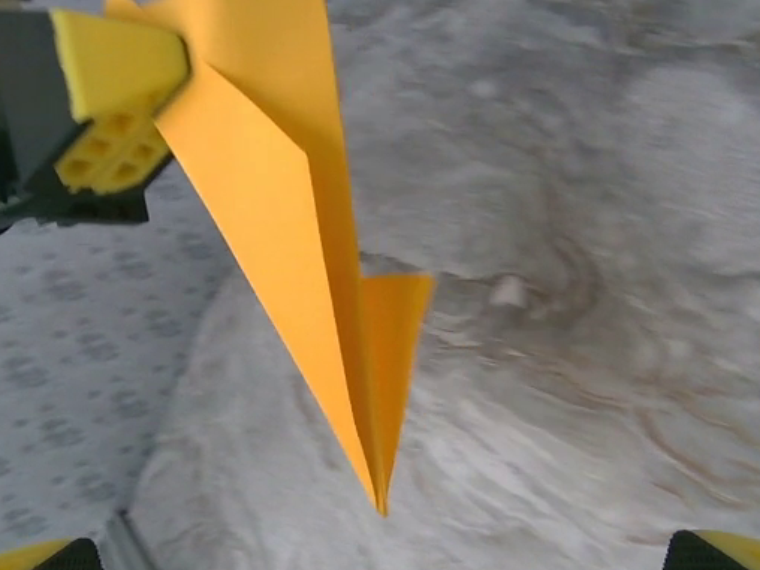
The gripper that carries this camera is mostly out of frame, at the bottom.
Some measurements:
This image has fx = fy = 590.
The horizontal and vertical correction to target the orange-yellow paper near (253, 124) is 40 millimeters to the left and 55 millimeters up.
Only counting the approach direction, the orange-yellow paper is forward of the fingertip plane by 129 millimeters.
